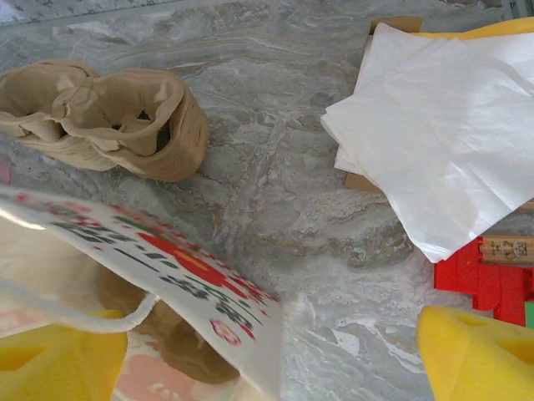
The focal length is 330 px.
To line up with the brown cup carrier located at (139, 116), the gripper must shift left.
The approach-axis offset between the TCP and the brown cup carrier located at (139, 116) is 12 inches.
